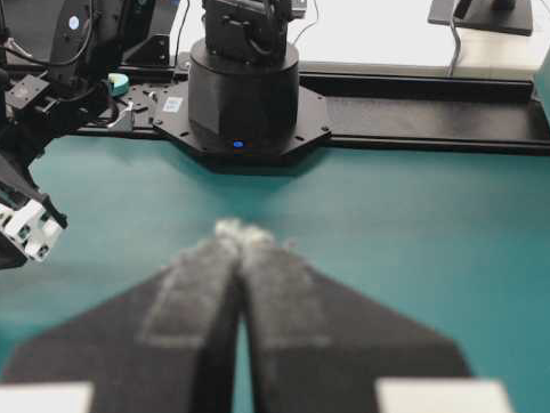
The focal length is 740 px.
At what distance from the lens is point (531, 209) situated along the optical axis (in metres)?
0.781

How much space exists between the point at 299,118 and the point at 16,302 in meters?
0.396

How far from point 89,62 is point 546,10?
1024 mm

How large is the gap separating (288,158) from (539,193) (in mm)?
273

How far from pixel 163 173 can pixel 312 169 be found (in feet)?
0.538

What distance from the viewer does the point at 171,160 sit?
82.8 centimetres

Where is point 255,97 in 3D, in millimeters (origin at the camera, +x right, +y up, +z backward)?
(-21, 115, -786)

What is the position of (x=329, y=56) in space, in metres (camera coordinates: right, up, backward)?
(0.083, 0.229, -1.143)

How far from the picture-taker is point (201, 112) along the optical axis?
2.712 ft

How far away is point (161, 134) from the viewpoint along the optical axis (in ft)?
2.783

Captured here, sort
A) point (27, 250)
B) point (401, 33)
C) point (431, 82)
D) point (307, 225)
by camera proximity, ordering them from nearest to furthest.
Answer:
point (27, 250) → point (307, 225) → point (431, 82) → point (401, 33)

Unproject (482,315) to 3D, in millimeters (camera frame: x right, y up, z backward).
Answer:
(174, -92, -629)

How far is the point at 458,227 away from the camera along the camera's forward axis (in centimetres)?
74.3

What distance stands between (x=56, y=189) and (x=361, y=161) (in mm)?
338

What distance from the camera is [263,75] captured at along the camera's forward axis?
77.3cm

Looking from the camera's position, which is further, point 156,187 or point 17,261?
point 156,187

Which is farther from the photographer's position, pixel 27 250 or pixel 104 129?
pixel 104 129

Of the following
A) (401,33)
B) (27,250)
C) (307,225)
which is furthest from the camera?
(401,33)

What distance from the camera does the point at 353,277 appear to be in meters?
0.663

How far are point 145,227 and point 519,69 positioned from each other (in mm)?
688

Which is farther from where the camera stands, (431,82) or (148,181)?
(431,82)

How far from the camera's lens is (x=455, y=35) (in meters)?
1.193

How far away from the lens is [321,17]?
1292mm
